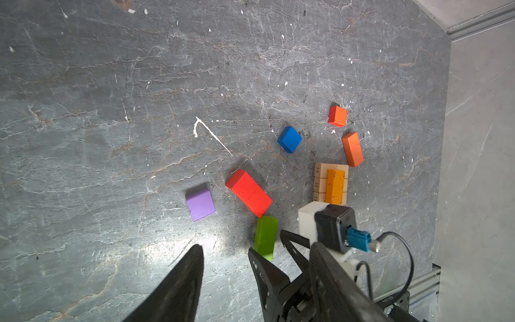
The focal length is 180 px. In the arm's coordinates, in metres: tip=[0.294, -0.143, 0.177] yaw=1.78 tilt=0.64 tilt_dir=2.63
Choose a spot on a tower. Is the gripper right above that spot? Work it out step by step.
Tower: at (331, 184)
Going straight down, the gripper lands at: (202, 195)
Error right in the picture ≈ 0.220 m
Error up in the picture ≈ -0.001 m
Picture right, in the arm's axes = (cos(yaw), sin(yaw)) = (cos(1.78), sin(1.78)) = (-0.208, 0.978)
Picture up, in the arm's axes = (-sin(yaw), cos(yaw)) = (-0.978, -0.208)
Move = error right × picture right + error up × picture up = 0.220 × (-0.208, 0.978) + (-0.001) × (-0.978, -0.208) = (-0.045, 0.215) m
Goal = tip + move = (0.294, -0.143) + (-0.045, 0.215) = (0.249, 0.072) m
Distance to move = √((-0.045)² + 0.215²) = 0.220 m
Lined up (within 0.02 m)? 0.220 ≥ 0.02, so no
